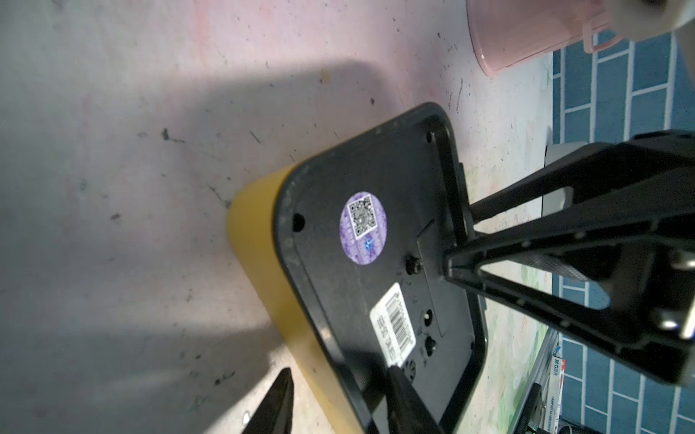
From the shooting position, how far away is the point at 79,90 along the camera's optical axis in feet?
0.201

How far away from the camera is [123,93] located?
67 mm

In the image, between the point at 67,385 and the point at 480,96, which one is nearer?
the point at 67,385

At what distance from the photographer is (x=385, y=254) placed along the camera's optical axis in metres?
0.093

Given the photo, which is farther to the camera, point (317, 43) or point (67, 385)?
point (317, 43)

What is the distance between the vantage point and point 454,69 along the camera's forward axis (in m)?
0.189

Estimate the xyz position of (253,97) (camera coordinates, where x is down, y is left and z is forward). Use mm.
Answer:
(-45, 32, 89)

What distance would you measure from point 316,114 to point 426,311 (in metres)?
0.096

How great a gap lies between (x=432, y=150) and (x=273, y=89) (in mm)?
74

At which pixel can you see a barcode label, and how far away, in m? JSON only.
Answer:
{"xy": [396, 330], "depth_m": 0.096}

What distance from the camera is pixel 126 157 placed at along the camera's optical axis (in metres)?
0.068

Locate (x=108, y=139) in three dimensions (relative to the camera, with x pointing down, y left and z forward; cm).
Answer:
(-2.3, 6.2, 6.5)

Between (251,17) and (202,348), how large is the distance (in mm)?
109

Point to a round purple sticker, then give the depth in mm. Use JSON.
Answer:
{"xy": [362, 227], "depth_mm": 84}

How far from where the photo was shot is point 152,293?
7.3 centimetres

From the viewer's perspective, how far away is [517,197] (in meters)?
0.145

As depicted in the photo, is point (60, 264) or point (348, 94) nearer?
point (60, 264)

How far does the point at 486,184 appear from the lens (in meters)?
0.244

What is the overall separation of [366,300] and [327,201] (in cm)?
3.6
